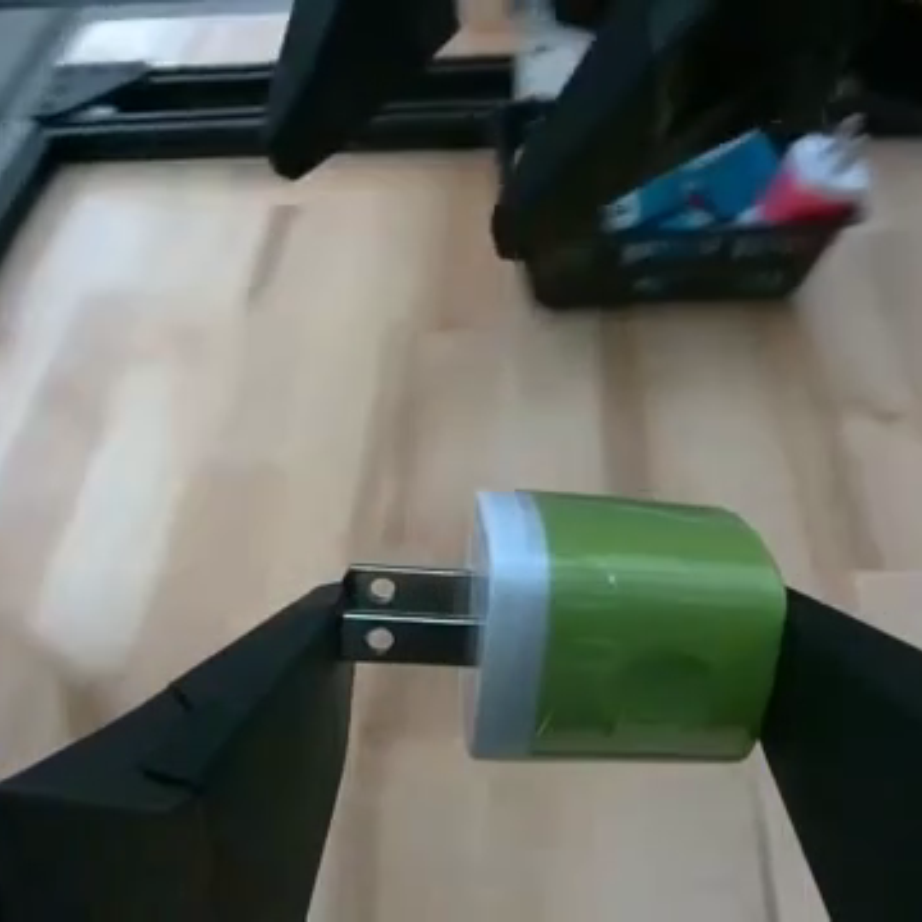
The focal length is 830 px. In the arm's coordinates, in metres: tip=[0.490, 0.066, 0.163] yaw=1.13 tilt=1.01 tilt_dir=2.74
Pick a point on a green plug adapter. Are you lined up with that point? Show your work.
Green plug adapter: pixel (628, 628)
Spot straight below the gripper: (557, 613)
Error right in the image ≈ 0.007 m
Error up in the image ≈ -0.012 m
Image right, in the arm's axes = (cos(yaw), sin(yaw)) = (cos(1.13), sin(1.13)) = (0.427, 0.904)
Image up, in the arm's axes = (-sin(yaw), cos(yaw)) = (-0.904, 0.427)
Move = error right × image right + error up × image up = 0.007 × (0.427, 0.904) + (-0.012) × (-0.904, 0.427) = (0.014, 0.001) m
Target = tip + move = (0.490, 0.066) + (0.014, 0.001) = (0.504, 0.067) m
Distance to move = √(0.014² + 0.001²) = 0.014 m
Lined up (within 0.02 m)? 0.014 < 0.02, so yes
